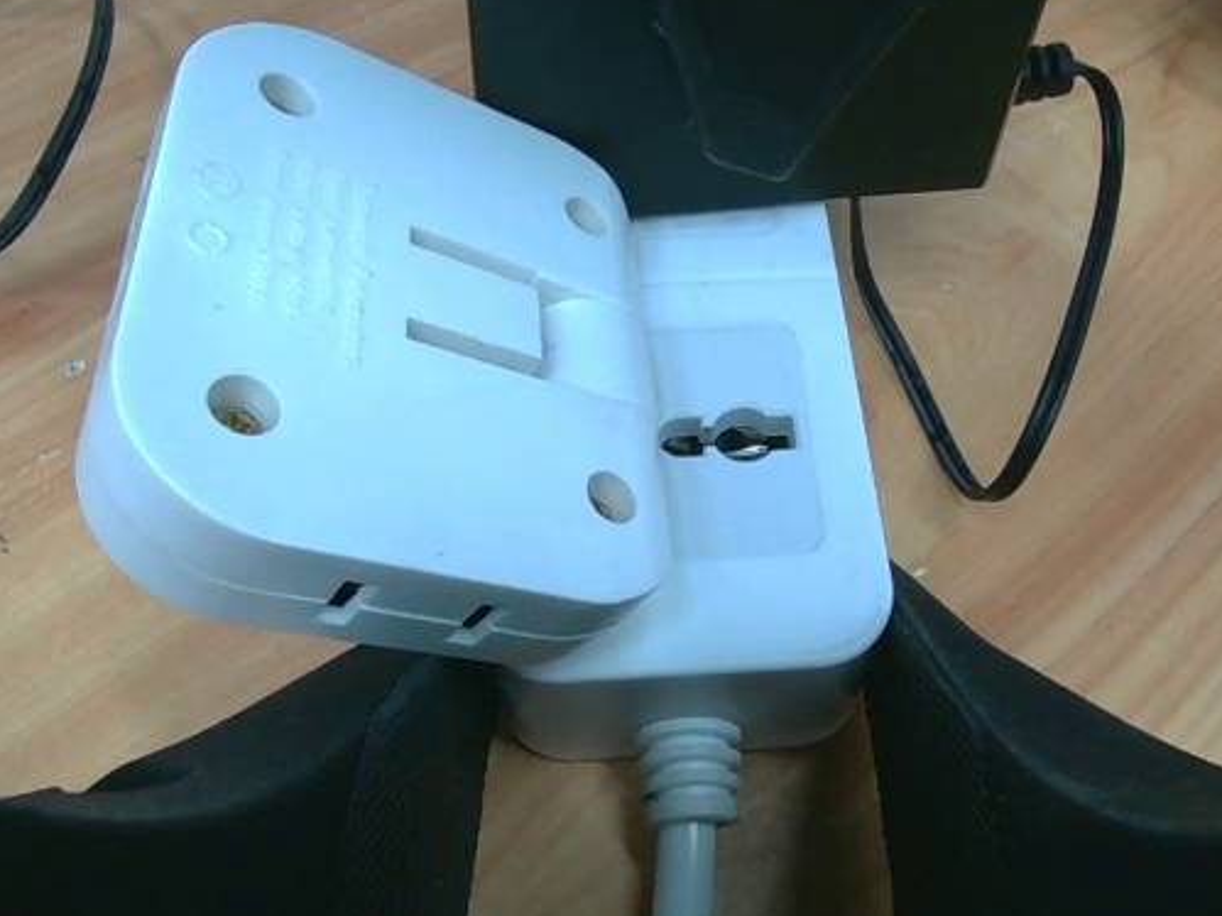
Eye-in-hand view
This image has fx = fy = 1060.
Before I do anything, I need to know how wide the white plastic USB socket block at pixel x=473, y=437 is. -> Somewhere near 83 mm.
